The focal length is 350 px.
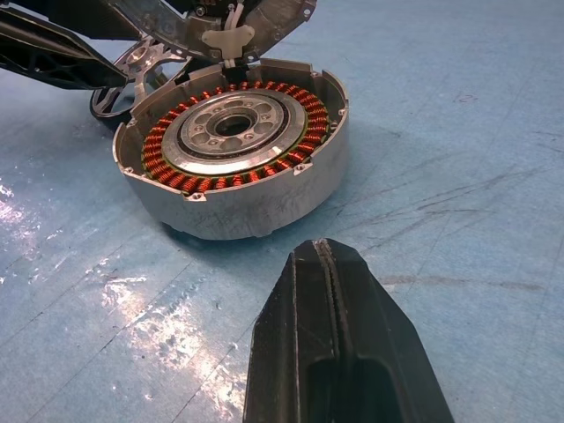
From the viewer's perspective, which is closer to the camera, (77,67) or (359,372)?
(359,372)

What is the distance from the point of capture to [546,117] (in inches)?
6.59

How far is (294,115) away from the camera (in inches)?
5.79

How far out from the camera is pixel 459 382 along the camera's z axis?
0.100 metres

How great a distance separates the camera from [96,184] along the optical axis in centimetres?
18.1

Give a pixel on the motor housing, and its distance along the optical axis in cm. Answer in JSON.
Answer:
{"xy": [233, 150], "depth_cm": 13.6}

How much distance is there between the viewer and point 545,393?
0.311 ft

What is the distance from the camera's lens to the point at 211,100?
166mm

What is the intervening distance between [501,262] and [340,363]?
91 mm

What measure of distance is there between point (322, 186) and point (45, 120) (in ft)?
0.686

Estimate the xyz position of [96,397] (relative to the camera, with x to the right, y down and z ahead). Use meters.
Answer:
(-0.057, 0.059, 0.111)

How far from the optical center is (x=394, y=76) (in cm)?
21.2

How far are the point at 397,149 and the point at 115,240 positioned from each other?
0.137 metres

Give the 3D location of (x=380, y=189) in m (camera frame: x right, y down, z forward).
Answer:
(0.045, -0.010, 0.152)

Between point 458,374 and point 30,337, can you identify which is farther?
point 30,337

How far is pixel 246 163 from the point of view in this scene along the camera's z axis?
13.1 centimetres

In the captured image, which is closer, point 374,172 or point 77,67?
point 374,172

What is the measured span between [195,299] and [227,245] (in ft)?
0.083
